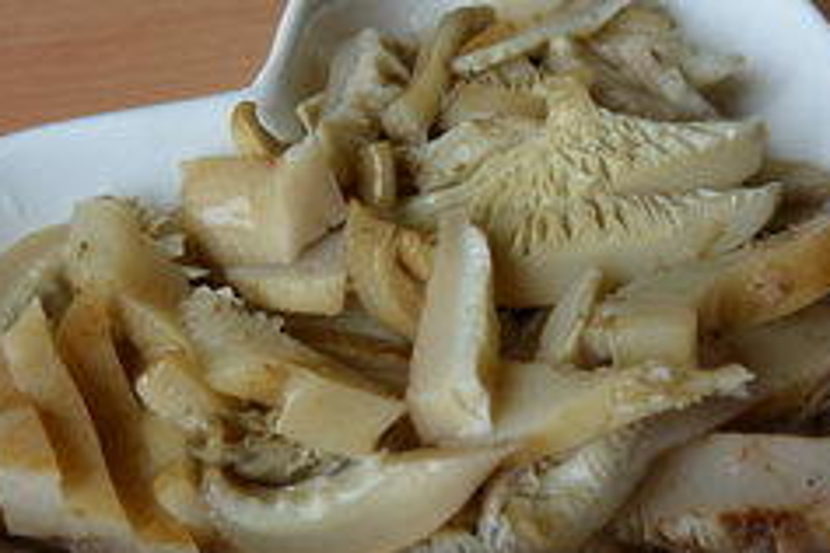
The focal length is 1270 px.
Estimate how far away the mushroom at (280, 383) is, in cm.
20.8
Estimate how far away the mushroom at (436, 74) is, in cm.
26.2
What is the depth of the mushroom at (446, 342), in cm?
21.3
